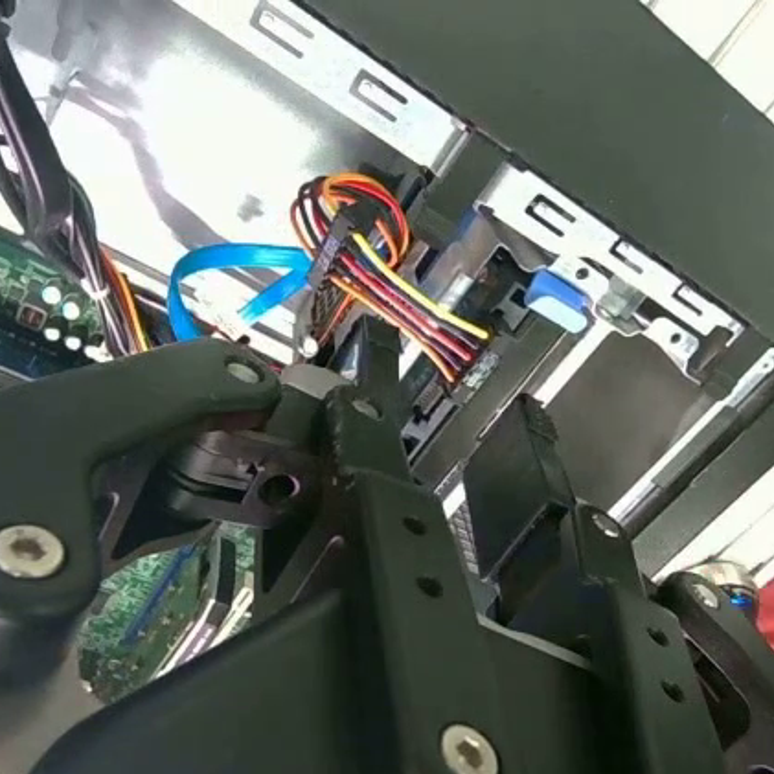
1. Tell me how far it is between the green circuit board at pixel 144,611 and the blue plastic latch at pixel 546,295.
About 13.1 inches.
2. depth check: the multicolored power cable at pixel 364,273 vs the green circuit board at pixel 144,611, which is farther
The green circuit board.
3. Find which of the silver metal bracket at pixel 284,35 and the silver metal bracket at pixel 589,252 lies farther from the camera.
The silver metal bracket at pixel 589,252.
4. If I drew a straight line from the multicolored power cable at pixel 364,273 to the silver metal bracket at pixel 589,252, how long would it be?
About 2.2 inches.
